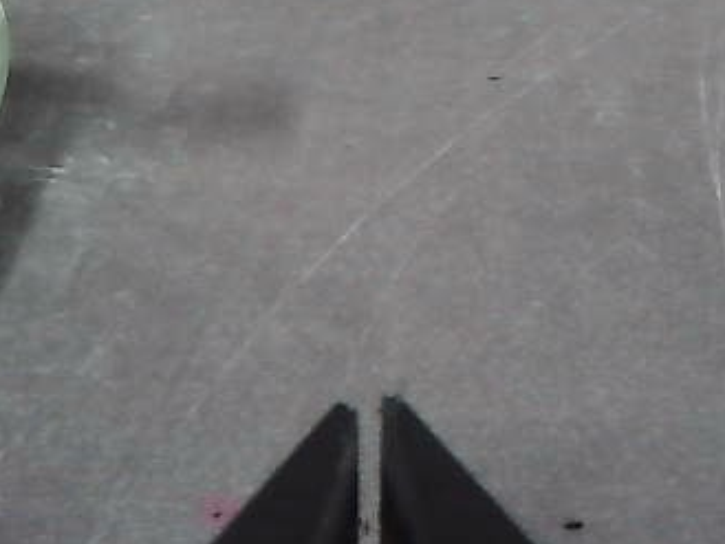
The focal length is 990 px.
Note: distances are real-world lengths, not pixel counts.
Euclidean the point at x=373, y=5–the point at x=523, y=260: 21.9 centimetres
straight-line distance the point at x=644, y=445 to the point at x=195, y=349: 13.2 centimetres
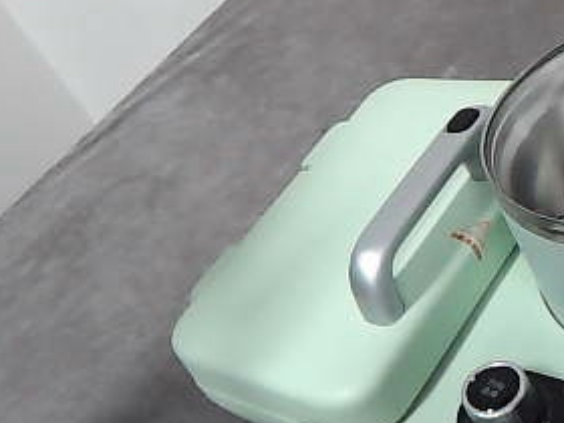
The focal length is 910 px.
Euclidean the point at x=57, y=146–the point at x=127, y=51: 29.4 centimetres
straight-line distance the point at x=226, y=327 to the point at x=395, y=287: 11.5 centimetres
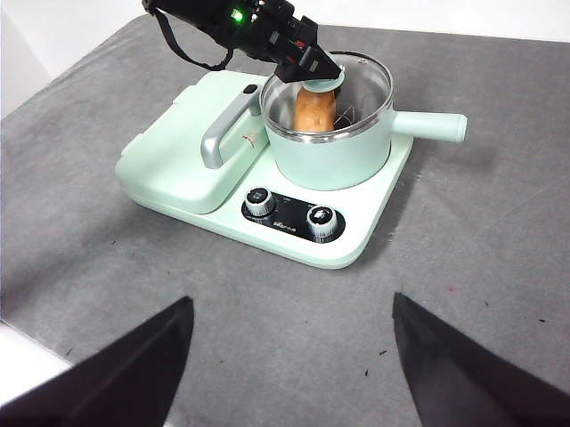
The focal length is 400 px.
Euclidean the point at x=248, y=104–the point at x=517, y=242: 36.8 centimetres
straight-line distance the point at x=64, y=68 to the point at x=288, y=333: 138.7 centimetres
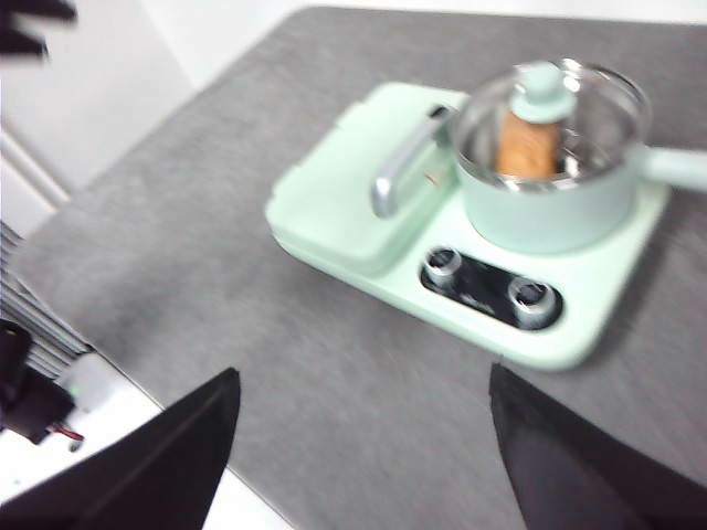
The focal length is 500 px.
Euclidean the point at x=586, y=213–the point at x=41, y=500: 40.7 centimetres
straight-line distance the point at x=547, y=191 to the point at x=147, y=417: 45.0 centimetres
